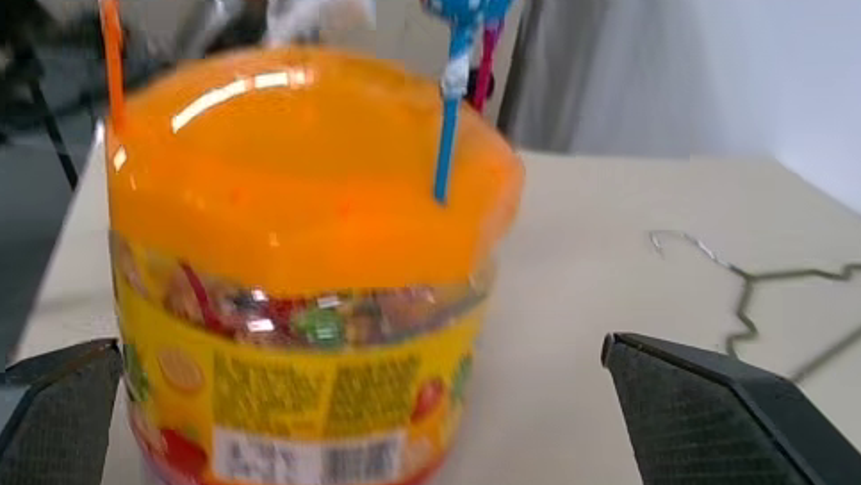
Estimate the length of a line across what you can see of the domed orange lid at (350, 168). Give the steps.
True size ≈ 12.2 cm
Edge pixels: (109, 183), (516, 158)
Size in pixels = √((516 - 109)² + (183 - 158)²) = 408 px
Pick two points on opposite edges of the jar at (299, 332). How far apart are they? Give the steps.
True size ≈ 11.7 cm
Edge pixels: (115, 284), (468, 377)
Size in pixels = √((468 - 115)² + (377 - 284)²) = 365 px
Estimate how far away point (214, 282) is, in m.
0.188
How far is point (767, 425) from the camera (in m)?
0.069
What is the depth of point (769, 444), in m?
0.067
